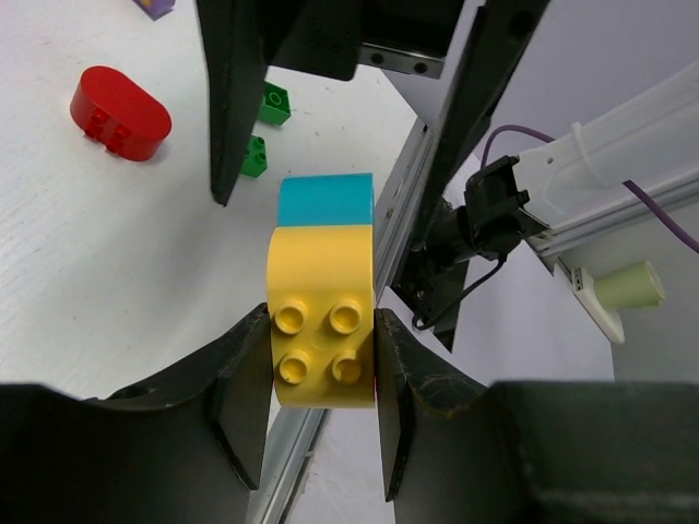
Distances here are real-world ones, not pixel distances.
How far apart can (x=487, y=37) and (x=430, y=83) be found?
0.599 m

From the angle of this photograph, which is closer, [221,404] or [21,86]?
[221,404]

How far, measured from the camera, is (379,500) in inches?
14.26

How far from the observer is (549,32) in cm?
59.0

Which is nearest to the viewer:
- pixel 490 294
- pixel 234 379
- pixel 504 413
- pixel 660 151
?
pixel 504 413

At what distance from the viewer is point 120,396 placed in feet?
0.237

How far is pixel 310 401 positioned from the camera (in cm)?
13.9

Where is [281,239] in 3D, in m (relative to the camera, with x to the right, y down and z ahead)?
(-0.019, -0.008, 0.134)

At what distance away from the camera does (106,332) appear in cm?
26.7

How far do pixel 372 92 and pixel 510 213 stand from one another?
0.948 feet

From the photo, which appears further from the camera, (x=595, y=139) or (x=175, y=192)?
(x=595, y=139)

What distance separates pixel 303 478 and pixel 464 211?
12.79 inches

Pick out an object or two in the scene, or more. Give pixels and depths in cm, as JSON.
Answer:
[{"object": "yellow rounded lego", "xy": [321, 348], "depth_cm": 13.4}, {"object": "teal-blue rounded lego", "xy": [326, 201], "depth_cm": 14.2}]

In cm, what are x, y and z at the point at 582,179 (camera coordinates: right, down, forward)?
(21.7, -7.8, 38.2)

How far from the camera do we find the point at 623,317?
3.097ft

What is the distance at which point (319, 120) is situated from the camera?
0.493 meters

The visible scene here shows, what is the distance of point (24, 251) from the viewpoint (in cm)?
25.2

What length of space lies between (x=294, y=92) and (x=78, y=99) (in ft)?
0.801
